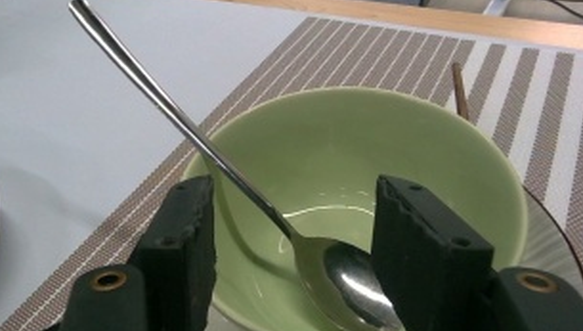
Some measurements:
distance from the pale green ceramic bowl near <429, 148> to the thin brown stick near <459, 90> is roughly 0.075 m
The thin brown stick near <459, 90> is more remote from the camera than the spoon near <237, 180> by 0.073 m.
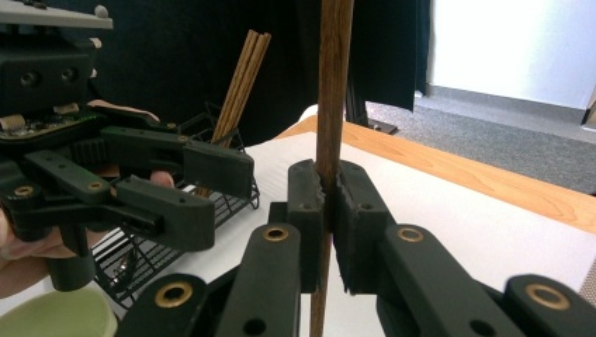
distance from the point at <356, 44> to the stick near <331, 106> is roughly 1.471 m
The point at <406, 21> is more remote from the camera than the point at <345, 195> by 1.129 m.
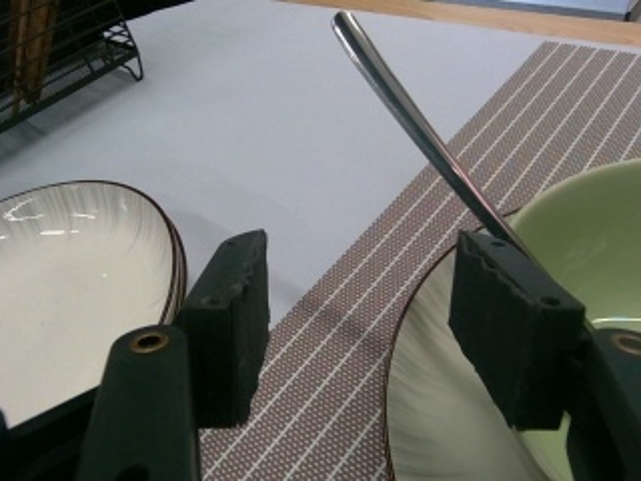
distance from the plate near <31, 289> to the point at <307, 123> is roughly 0.202 m
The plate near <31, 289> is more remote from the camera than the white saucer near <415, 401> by 0.091 m.
